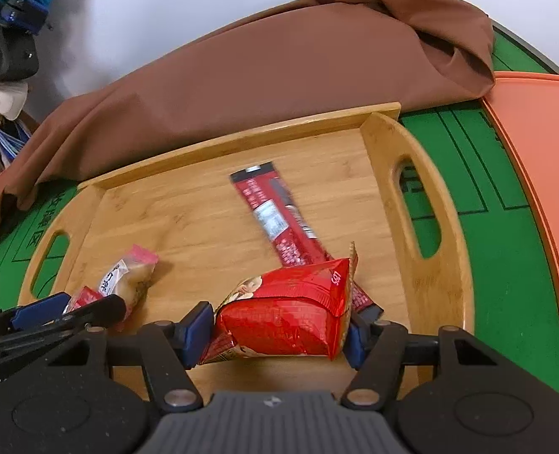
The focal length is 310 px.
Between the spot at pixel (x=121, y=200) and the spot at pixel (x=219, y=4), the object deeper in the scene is the spot at pixel (x=219, y=4).
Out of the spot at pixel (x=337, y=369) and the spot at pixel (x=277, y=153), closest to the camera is the spot at pixel (x=337, y=369).
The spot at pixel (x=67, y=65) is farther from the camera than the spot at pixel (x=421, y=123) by 49 cm.
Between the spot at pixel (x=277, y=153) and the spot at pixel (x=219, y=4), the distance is 64 cm.
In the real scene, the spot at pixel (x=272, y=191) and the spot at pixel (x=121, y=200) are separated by 19 cm, point to point.
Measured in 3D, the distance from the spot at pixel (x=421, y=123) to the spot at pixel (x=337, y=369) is 24 cm.
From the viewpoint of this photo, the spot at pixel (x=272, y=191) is 23 cm away.
